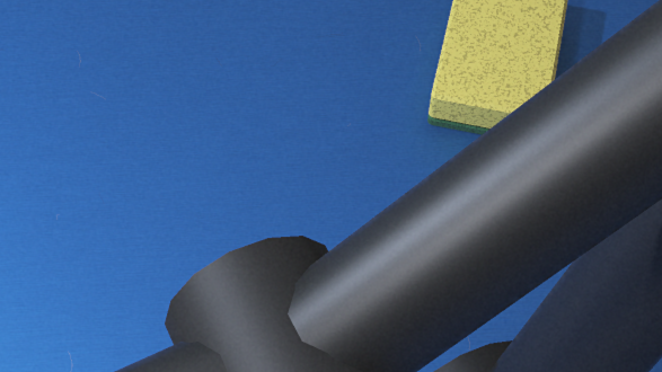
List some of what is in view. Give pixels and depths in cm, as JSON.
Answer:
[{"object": "sponge", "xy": [495, 51], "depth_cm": 77.3}]

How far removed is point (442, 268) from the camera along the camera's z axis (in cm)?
37.2

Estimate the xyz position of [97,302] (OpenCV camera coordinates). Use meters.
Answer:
(-0.122, 0.061, 0.698)

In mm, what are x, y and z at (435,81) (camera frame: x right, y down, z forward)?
(59, -59, 760)

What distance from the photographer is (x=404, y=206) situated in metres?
0.384

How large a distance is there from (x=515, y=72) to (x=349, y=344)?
16.15 inches

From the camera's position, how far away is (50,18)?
0.812 meters

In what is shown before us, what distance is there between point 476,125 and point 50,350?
0.269 m

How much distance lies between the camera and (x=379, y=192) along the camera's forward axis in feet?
2.445

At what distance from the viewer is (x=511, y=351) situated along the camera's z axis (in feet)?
1.627

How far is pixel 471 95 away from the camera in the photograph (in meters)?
0.753

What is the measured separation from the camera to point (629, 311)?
444mm

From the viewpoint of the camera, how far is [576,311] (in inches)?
18.07
